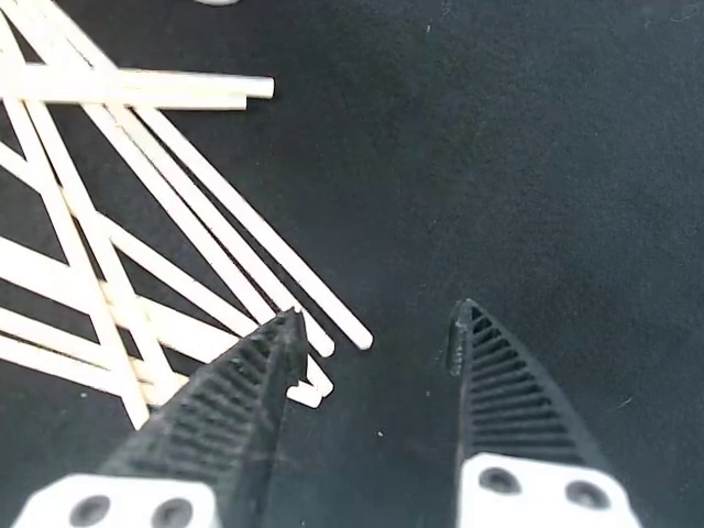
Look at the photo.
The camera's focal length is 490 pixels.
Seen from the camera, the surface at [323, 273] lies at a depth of 18.9 centimeters.
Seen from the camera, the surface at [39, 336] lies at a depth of 16.4 centimeters.
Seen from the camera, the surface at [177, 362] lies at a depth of 17.1 centimeters.
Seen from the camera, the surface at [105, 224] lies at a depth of 17.7 centimeters.
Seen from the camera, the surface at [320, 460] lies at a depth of 17.1 centimeters.
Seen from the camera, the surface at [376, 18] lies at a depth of 22.7 centimeters.
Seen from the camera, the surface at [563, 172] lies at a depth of 22.4 centimeters.
